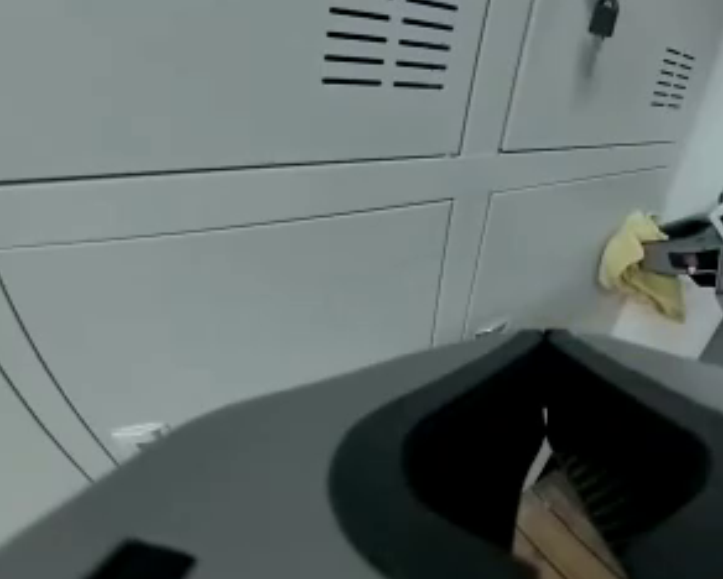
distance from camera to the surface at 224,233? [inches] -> 8.2 inches
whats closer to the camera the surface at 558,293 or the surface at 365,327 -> the surface at 365,327
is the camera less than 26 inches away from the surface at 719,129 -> yes
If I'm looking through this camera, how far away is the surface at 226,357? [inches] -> 10.4 inches
